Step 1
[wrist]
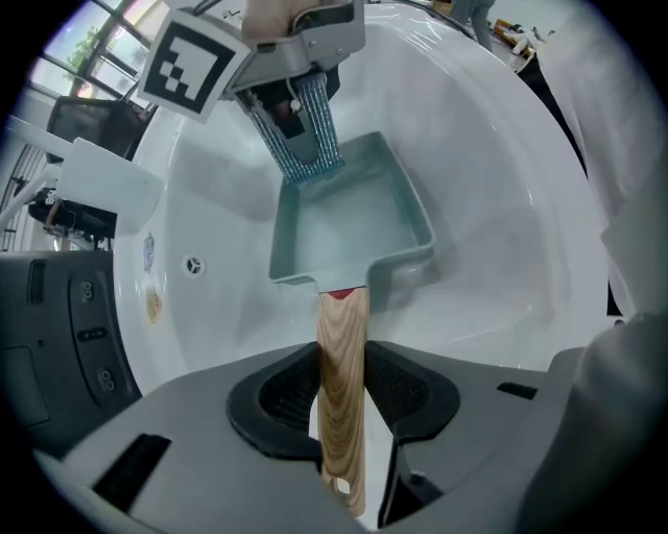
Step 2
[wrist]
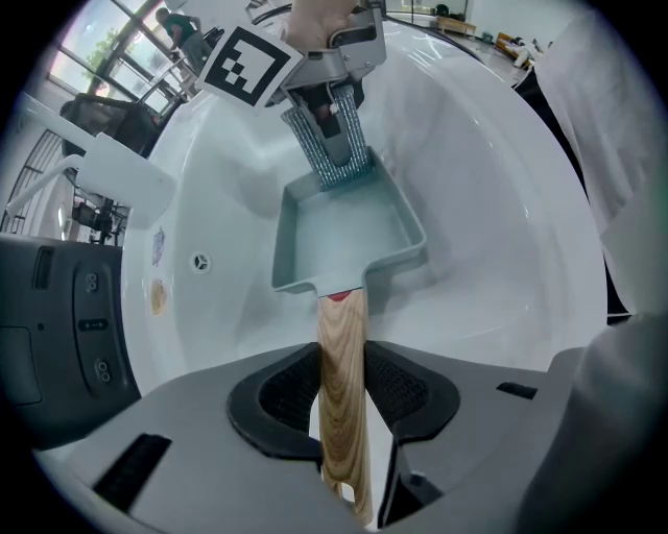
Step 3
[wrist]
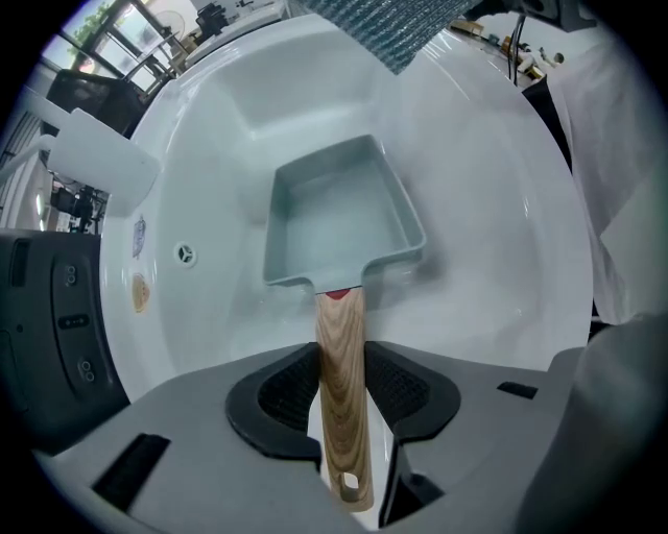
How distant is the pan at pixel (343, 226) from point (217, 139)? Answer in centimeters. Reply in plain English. approx 24 centimeters
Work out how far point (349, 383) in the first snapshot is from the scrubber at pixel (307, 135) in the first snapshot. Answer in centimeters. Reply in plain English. I get 21 centimeters.
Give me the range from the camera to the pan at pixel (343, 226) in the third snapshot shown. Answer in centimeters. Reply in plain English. 19 centimeters, roughly.
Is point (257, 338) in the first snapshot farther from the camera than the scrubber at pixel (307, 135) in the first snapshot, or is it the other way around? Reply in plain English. It's point (257, 338) in the first snapshot.
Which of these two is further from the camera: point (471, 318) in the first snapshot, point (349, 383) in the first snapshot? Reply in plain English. Point (471, 318) in the first snapshot is the more distant one.
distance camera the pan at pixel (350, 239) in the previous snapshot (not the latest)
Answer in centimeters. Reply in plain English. I'd estimate 19 centimeters.
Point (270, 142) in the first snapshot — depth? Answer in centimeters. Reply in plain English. Roughly 14 centimeters from the viewpoint.
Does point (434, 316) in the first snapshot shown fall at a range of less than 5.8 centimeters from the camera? nope
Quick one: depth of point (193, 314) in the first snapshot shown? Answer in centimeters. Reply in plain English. Maybe 12 centimeters.
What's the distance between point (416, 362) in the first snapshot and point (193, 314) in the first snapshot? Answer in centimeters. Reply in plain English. The distance is about 19 centimeters.
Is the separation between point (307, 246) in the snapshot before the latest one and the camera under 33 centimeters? yep
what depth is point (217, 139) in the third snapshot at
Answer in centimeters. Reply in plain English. Maybe 16 centimeters.
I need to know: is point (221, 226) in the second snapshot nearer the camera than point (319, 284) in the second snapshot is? nope
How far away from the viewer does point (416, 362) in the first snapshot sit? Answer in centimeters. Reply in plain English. It's about 6 centimeters away.
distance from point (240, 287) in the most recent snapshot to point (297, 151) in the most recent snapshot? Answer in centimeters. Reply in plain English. Roughly 26 centimeters.
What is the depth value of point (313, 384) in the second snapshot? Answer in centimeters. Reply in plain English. Maybe 10 centimeters.
